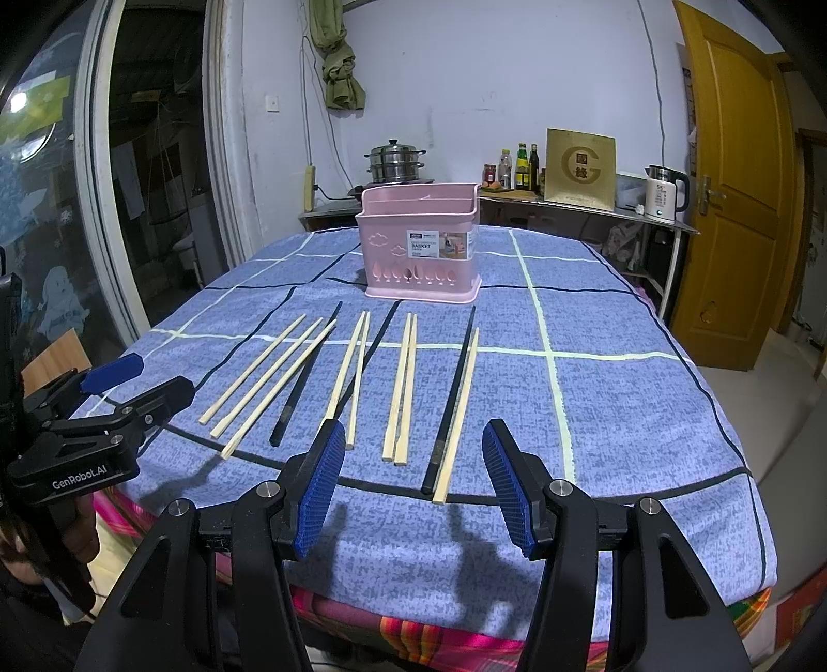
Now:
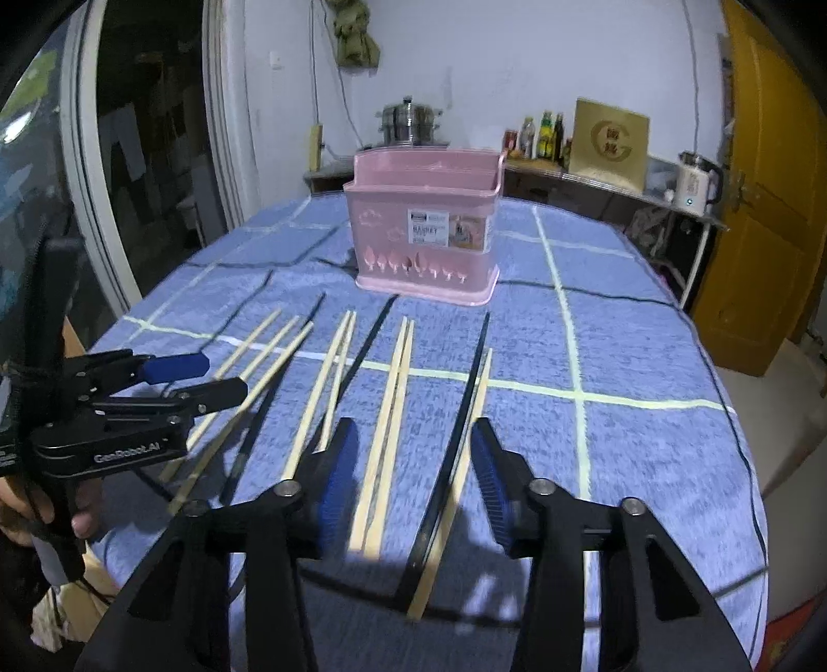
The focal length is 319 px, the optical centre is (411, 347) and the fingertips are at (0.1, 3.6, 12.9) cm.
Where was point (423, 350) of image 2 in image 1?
[425, 333]
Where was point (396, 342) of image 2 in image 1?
[404, 329]
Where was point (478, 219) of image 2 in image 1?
[461, 234]
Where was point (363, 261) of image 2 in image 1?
[371, 275]
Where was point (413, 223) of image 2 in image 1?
[411, 241]
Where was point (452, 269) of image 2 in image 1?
[443, 275]
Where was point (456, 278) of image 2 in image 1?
[446, 282]
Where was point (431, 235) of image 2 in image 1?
[426, 249]
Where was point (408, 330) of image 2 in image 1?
[412, 321]
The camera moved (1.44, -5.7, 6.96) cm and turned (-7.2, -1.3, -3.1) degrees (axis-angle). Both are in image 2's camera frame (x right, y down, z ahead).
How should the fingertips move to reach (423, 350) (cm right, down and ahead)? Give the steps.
Match in image 1: (425, 333)
Lens distortion: small
With the camera's turn undone = (425, 333) rotated by (7.2, 1.3, 3.1) degrees = (434, 293)
Parallax in y = 293 - 350 = -57 px
Pixels from centre = 293 - 347 = -54 px
Depth = (focal length * move down - pixels from centre * move ahead) / parallax = (319 * (-5.7) - (-54) * 6.96) / (-57) = (-1818.3 - (-375.84)) / (-57) = -1442.46 / (-57) = 25.3 cm
Right of the camera = (x - centre x) * depth / focal length = (423 - 411) * 25.3 / 319 = 1.0 cm
Down from the camera = (y - centre y) * depth / focal length = (350 - 347) * 25.3 / 319 = 0.2 cm
Offset = (right, down, depth) - fingertips = (1.0, 0.2, 25.3) - (0.1, 3.6, 12.9) = (0.9, -3.4, 12.4) cm
Between the fingers? no
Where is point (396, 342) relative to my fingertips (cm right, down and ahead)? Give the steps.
Match in image 1: (404, 329)
Lens distortion: small
With the camera's turn undone = (404, 329) rotated by (7.2, 1.3, 3.1) degrees = (413, 288)
Parallax in y = 288 - 342 = -54 px
Pixels from centre = 288 - 347 = -59 px
Depth = (focal length * move down - pixels from centre * move ahead) / parallax = (319 * (-5.7) - (-59) * 6.96) / (-54) = (-1818.3 - (-410.64)) / (-54) = -1407.66 / (-54) = 26.1 cm
Right of the camera = (x - centre x) * depth / focal length = (396 - 411) * 26.1 / 319 = -1.2 cm
Down from the camera = (y - centre y) * depth / focal length = (342 - 347) * 26.1 / 319 = -0.4 cm
Offset = (right, down, depth) - fingertips = (-1.2, -0.4, 26.1) - (0.1, 3.6, 12.9) = (-1.3, -4.0, 13.2) cm
Between the fingers? no
